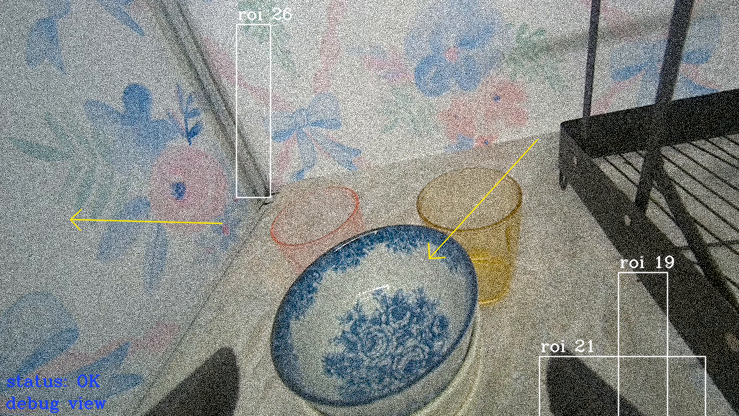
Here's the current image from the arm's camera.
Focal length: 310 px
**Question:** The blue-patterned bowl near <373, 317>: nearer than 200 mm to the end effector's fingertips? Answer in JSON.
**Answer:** {"value": true}

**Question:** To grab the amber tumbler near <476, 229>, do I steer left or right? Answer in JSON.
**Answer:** {"value": "right"}

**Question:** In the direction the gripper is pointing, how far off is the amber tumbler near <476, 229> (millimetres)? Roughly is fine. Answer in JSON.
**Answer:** {"value_mm": 119}

